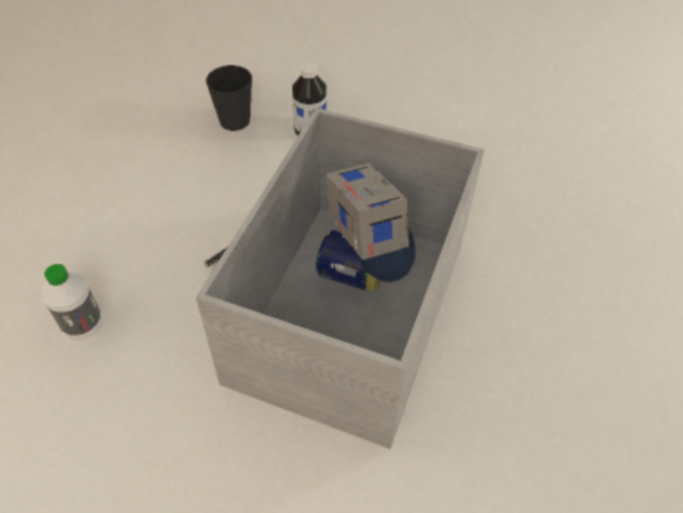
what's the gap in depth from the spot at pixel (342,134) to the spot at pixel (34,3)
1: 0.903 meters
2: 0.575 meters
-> 2
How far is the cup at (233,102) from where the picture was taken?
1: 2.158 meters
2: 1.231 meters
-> 2
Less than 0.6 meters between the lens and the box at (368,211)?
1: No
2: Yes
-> 1
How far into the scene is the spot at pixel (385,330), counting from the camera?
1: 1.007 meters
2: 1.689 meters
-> 1
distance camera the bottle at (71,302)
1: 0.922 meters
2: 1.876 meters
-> 1
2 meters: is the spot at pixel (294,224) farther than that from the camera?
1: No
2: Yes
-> 1
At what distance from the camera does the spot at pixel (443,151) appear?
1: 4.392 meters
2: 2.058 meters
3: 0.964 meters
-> 3
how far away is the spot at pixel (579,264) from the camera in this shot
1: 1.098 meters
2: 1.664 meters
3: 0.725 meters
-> 1
